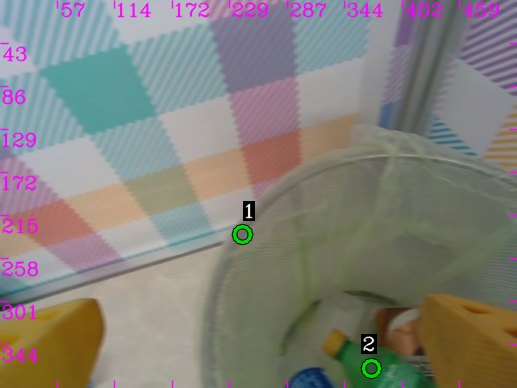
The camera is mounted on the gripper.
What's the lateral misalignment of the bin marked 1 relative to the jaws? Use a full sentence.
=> For the fingers to line up with the bin marked 1, the hand should shift 0.4 inches left.
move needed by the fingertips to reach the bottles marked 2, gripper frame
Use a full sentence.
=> The move that takes the tool tip to the bottles marked 2, in its own frame, is 4.7 inches right, 9.2 inches down and 5.8 inches forward.
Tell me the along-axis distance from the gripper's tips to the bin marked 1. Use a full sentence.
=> Along the tool axis, the bin marked 1 sits beyond the tool tip by 4.9 inches.
